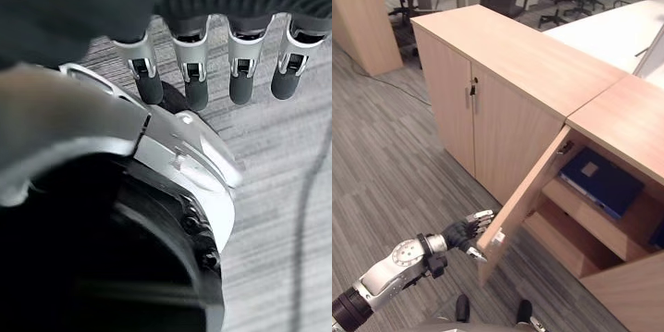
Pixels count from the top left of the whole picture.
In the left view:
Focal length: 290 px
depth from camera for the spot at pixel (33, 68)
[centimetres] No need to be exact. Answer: Roughly 9 centimetres from the viewpoint.
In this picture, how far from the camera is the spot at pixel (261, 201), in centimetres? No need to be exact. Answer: 64 centimetres from the camera.
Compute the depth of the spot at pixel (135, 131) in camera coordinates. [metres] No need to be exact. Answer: Somewhere near 0.11 metres.
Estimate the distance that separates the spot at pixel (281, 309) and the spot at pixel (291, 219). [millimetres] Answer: The distance is about 213 millimetres.
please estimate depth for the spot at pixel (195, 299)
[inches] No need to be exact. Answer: Somewhere near 5 inches.
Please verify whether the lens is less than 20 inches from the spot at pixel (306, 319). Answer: no
